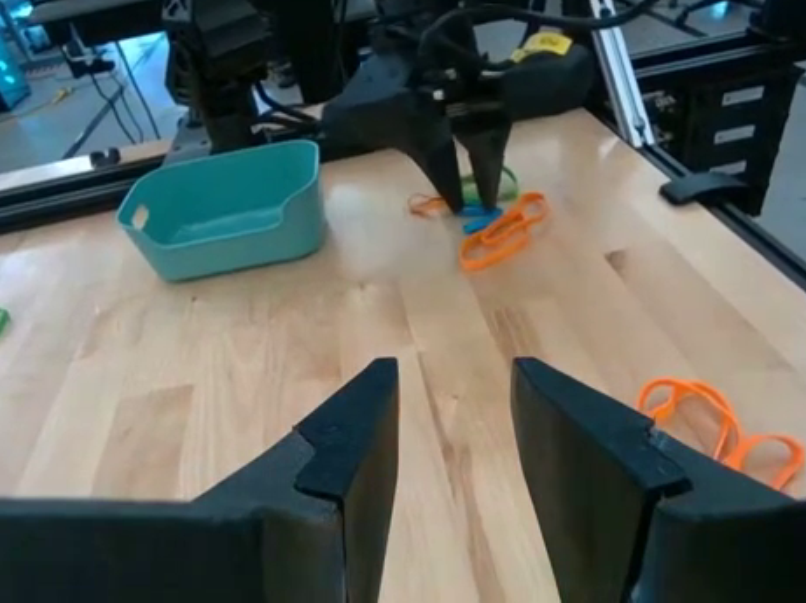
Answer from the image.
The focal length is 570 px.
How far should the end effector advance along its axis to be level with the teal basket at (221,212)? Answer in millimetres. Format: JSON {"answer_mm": 396}
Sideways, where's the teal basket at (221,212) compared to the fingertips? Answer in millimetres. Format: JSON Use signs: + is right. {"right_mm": -175}
